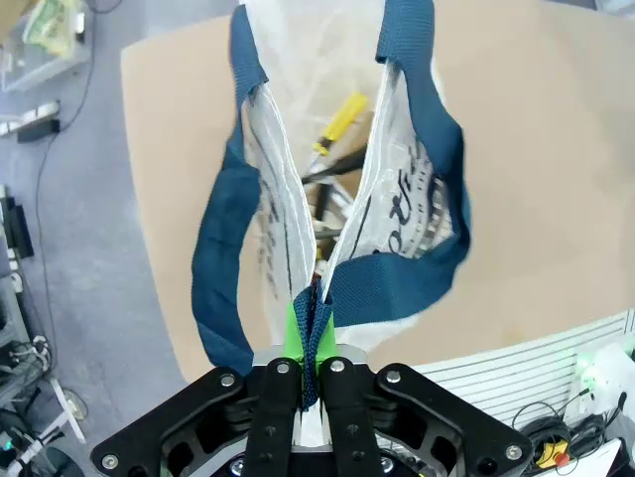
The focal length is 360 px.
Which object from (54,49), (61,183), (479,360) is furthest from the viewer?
(61,183)

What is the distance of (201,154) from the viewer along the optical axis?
518 millimetres

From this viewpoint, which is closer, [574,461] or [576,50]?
[576,50]

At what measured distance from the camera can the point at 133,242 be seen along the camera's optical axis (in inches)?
57.71

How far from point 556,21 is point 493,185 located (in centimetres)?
33.2

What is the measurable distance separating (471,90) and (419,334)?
0.398 metres

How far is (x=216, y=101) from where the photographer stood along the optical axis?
499 millimetres

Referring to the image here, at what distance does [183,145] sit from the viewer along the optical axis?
0.516 meters

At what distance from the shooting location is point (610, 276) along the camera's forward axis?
0.530 metres

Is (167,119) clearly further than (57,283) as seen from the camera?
No

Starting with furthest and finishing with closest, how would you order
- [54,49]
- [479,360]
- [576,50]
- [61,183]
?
[61,183] > [54,49] > [479,360] > [576,50]

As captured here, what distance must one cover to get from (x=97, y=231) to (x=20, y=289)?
28.89 inches

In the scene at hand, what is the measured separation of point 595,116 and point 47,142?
6.829 ft

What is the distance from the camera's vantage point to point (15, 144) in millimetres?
1395

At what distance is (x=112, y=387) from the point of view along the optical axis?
65.11 inches

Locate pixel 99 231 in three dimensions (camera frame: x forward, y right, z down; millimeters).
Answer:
(1468, -1014, -57)

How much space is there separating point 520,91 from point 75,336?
2.128 meters

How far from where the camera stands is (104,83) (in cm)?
132.9

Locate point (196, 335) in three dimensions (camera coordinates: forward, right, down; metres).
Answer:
(0.584, -0.207, 0.159)

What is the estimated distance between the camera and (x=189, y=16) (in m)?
1.309

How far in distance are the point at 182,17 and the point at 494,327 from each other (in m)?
1.652

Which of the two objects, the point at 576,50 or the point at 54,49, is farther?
the point at 54,49

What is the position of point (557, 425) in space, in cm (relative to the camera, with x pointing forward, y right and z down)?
(74.6, 66.7, 50.7)
